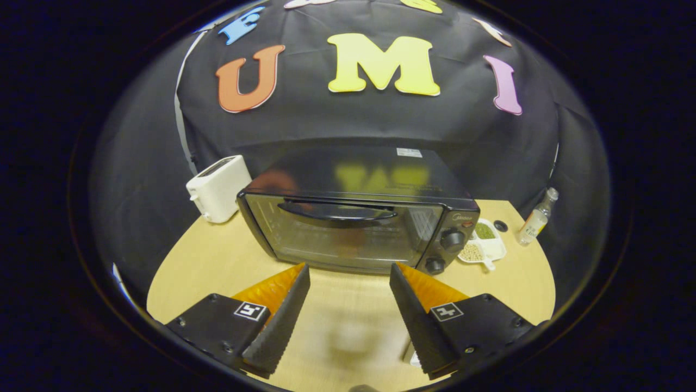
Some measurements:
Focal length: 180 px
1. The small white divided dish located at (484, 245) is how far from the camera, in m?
around 0.321 m
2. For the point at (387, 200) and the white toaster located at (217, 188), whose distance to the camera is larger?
the white toaster located at (217, 188)
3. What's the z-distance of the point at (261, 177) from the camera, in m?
around 0.263 m
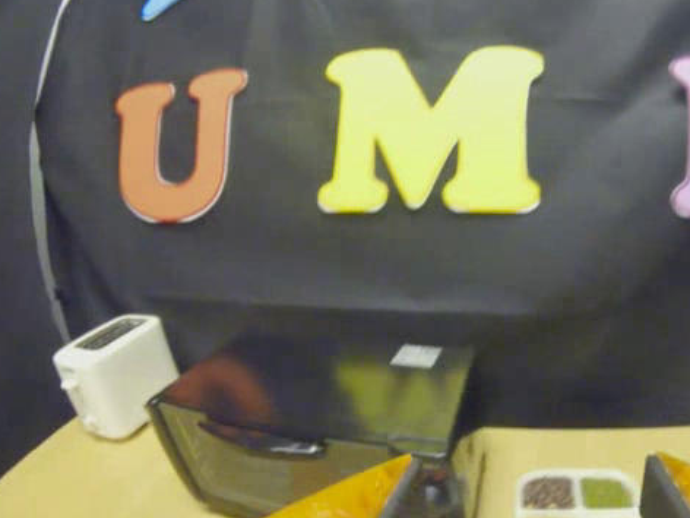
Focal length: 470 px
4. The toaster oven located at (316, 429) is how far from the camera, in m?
around 0.416 m
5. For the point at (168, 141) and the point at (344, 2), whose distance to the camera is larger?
the point at (168, 141)
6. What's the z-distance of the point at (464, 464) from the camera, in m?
around 0.421 m
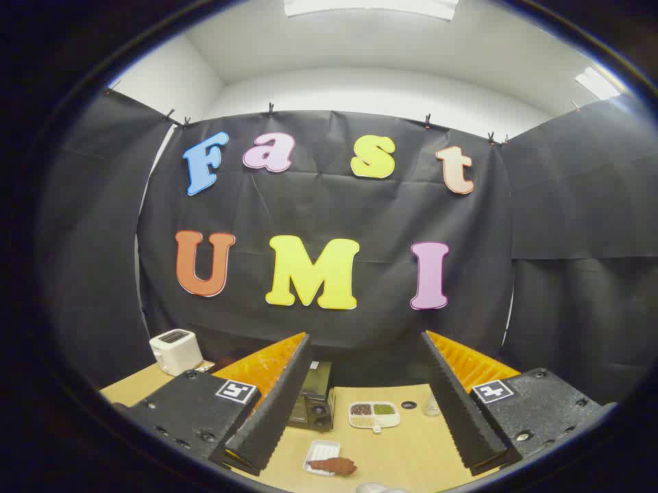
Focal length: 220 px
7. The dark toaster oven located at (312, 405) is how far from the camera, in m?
around 0.380 m
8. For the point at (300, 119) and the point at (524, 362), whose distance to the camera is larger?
the point at (300, 119)
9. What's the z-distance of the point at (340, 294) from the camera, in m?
around 0.834 m
